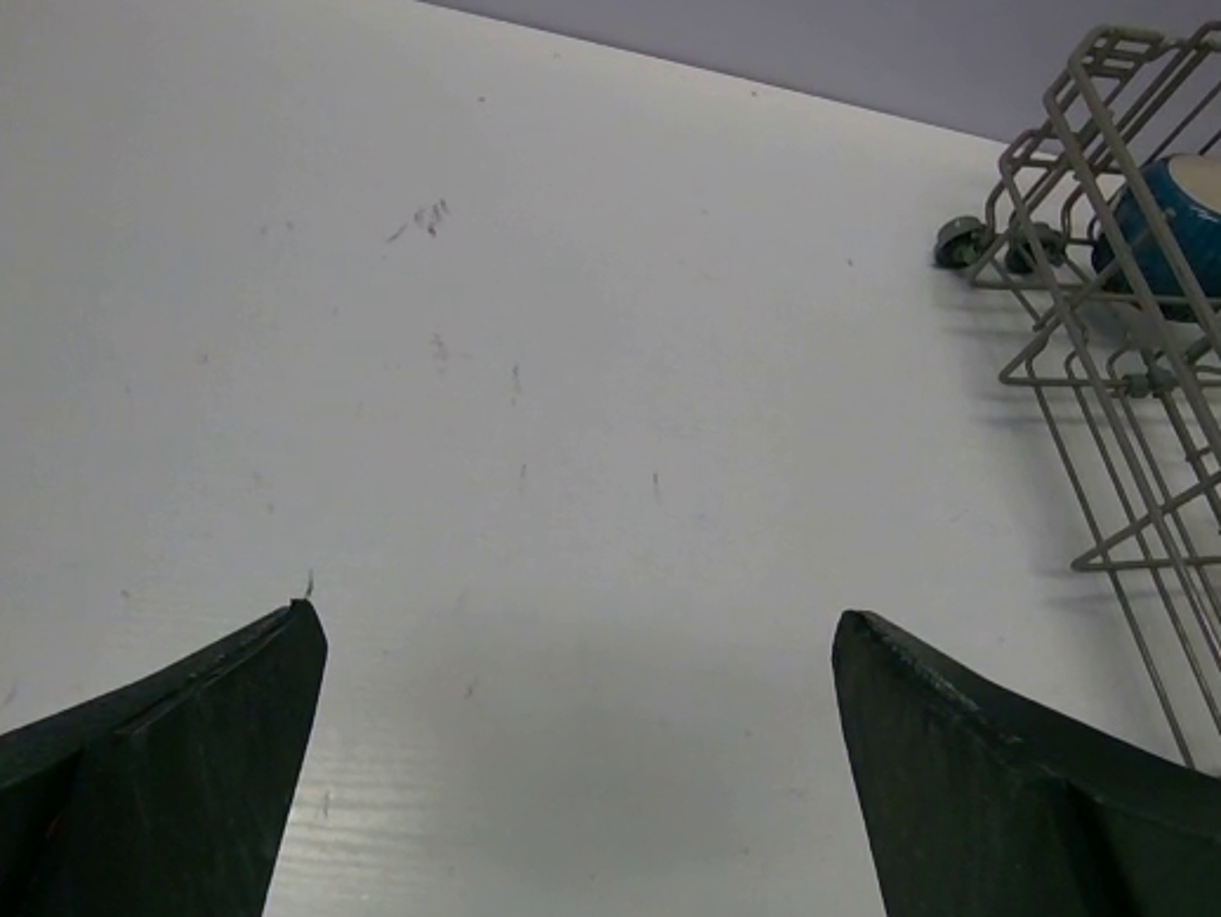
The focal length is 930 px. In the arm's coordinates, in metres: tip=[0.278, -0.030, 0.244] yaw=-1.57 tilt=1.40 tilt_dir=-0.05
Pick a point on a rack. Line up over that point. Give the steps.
Rack: pixel (1205, 416)
Going straight down, the gripper lands at: (438, 855)
Gap right in the image ≈ 0.277 m
Gap up in the image ≈ 0.161 m
Image right, in the arm's axes = (cos(yaw), sin(yaw)) = (cos(-1.57), sin(-1.57)) = (0.001, -1.000)
Image up, in the arm's axes = (-sin(yaw), cos(yaw)) = (1.000, 0.001)
Move = gap right × image right + gap up × image up = 0.277 × (0.001, -1.000) + 0.161 × (1.000, 0.001) = (0.161, -0.277) m
New position = tip + move = (0.278, -0.030) + (0.161, -0.277) = (0.439, -0.307) m
Length of the move = √(0.161² + (-0.277)²) = 0.320 m
Already lined up (within 0.02 m)? 0.320 ≥ 0.02, so no
